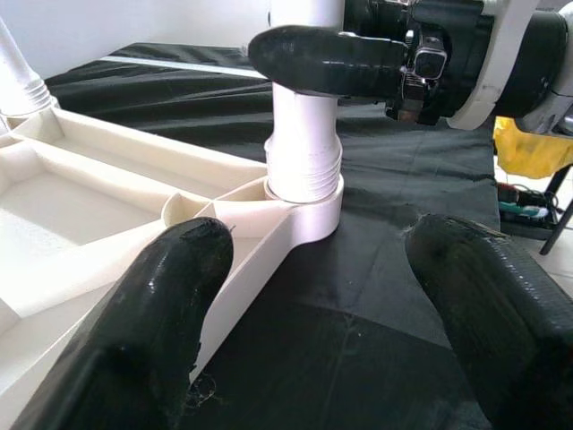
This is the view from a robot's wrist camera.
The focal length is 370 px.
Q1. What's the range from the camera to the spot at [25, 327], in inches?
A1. 8.7

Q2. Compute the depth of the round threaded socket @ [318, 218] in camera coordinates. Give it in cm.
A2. 26.5

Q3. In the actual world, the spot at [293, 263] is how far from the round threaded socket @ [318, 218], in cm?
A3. 3.8

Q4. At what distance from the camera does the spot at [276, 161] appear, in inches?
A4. 9.7

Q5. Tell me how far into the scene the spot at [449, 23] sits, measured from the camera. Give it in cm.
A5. 14.2

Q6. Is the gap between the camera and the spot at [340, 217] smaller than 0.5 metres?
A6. Yes

